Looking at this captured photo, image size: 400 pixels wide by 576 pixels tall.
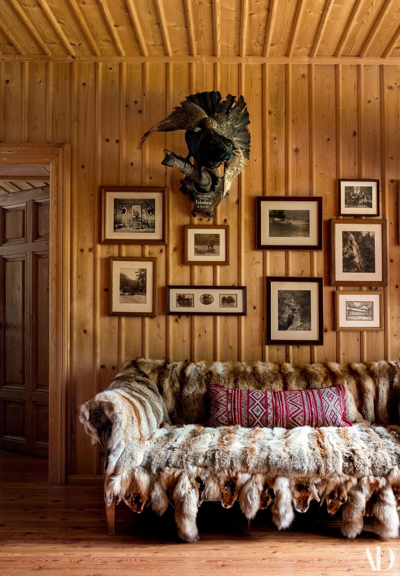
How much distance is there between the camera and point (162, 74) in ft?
10.4

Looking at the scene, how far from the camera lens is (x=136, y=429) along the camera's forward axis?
2.28 meters

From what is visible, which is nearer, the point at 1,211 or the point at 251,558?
the point at 251,558

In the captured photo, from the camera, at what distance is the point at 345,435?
2.38 metres

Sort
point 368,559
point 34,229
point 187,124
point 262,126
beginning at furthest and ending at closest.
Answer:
point 34,229
point 262,126
point 187,124
point 368,559

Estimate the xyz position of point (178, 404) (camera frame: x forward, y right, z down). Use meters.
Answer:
(2.83, -0.15, 0.78)

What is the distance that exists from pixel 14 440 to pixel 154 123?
3.13 metres

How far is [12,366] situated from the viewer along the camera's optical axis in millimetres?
4105

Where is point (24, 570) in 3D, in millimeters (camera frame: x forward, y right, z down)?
(1973, -816, 1316)

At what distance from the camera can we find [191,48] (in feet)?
10.0

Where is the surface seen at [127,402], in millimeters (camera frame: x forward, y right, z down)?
(2357, -406, 636)

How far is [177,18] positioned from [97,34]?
0.59 metres

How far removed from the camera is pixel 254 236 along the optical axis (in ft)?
10.4

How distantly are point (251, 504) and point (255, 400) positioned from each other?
2.19 ft

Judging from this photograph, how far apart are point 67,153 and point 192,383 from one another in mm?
1907

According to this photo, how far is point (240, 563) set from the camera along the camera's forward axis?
2.03 m

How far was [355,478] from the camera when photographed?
2141mm

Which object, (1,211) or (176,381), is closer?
(176,381)

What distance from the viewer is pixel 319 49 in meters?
3.09

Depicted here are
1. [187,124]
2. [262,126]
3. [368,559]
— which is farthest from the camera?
[262,126]

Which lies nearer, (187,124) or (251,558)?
(251,558)

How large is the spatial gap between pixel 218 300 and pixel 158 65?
71.4 inches

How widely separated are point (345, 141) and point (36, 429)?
3.60 m
